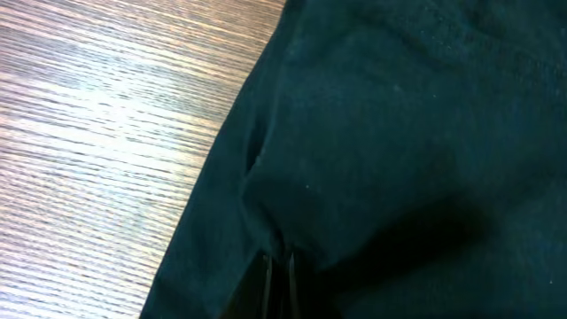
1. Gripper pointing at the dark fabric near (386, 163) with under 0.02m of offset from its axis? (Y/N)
N
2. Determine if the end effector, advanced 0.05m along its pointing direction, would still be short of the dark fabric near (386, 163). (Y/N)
N
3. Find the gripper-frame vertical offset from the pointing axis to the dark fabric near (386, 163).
up by 0.022m
